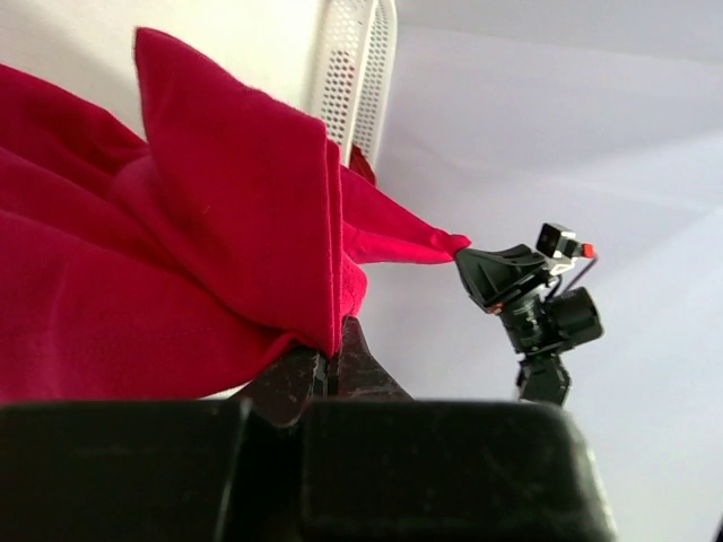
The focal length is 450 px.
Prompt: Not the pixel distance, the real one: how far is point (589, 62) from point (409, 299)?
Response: about 0.579 m

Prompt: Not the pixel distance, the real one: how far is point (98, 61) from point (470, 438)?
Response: about 0.381 m

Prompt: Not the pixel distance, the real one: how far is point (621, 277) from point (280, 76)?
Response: about 0.738 m

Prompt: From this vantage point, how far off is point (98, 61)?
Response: about 0.316 m

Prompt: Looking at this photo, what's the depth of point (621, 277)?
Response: about 0.870 m

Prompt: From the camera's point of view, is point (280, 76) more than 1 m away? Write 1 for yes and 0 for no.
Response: 0

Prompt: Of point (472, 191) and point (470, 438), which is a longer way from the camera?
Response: point (472, 191)

